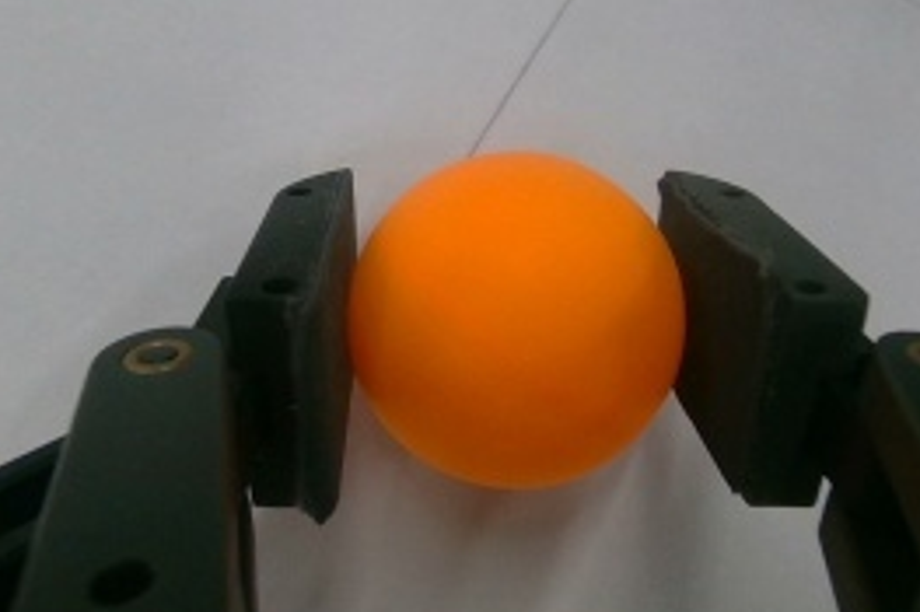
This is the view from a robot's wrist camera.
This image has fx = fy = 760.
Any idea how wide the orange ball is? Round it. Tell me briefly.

About 3cm.

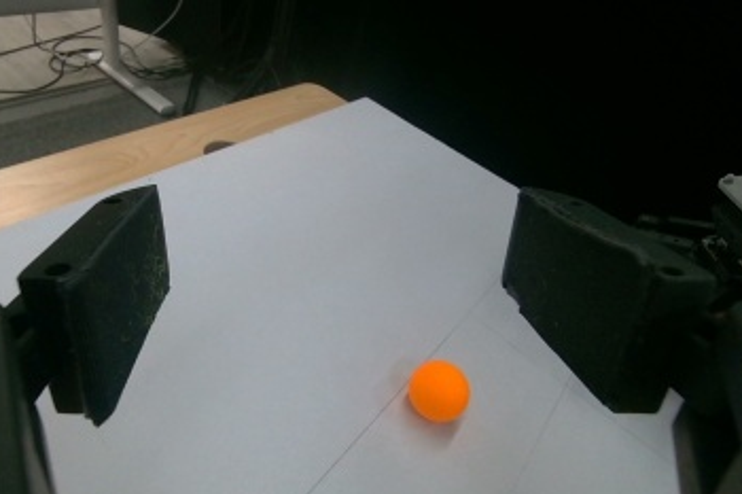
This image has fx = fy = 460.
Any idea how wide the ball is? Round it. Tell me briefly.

About 4cm.

